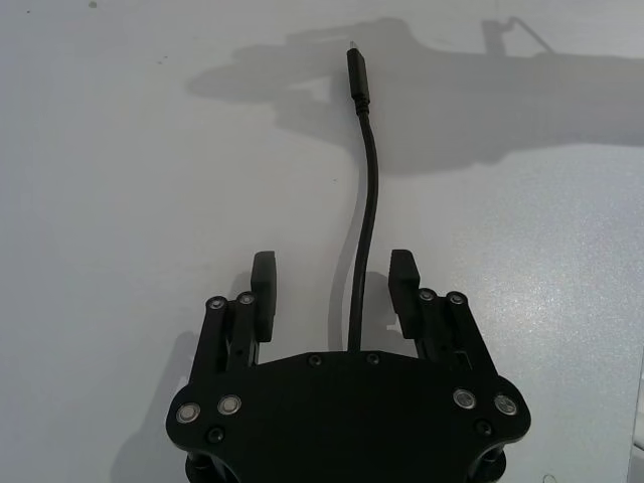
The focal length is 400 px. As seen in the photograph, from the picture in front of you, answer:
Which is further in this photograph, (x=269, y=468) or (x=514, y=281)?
(x=514, y=281)

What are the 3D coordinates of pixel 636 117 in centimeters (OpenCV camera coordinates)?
(16.4, -6.5, 20.3)

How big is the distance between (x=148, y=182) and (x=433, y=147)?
148mm

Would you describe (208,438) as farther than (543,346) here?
No

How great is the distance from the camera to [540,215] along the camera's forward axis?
0.19 m

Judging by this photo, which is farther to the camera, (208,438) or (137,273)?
(137,273)

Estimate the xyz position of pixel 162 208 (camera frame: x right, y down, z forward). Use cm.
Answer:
(-8.0, -1.7, 19.9)

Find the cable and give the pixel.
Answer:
(371, 192)

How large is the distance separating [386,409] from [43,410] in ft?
0.51

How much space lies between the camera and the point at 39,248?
0.630ft

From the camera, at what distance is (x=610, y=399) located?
0.520 ft

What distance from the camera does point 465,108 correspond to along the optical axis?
0.21m

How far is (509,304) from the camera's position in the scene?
0.17 meters

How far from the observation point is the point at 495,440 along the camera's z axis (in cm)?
8.8

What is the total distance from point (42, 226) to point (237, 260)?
10.2 cm

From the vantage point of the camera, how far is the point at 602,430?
15.5 centimetres

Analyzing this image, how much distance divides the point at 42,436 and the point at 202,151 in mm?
147

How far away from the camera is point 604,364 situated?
0.536 feet
